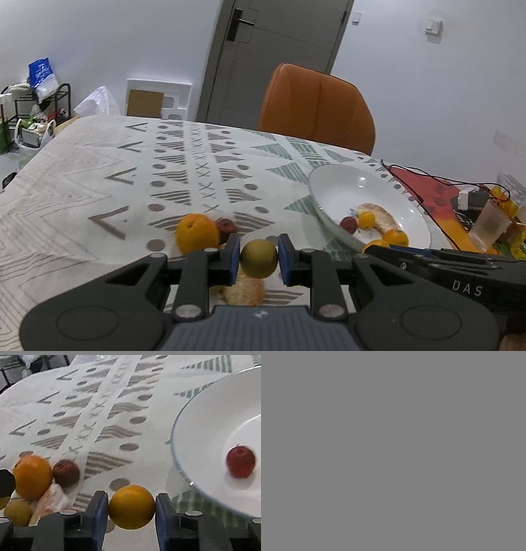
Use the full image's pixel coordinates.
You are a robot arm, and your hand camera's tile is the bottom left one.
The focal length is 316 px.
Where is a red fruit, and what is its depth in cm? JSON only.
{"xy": [241, 460], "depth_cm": 22.7}
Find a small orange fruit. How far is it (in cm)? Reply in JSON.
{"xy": [131, 507], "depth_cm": 12.3}
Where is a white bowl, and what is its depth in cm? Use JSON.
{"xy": [208, 415], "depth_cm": 28.1}
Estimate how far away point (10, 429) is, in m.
0.435
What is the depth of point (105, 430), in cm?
34.4
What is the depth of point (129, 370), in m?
0.491
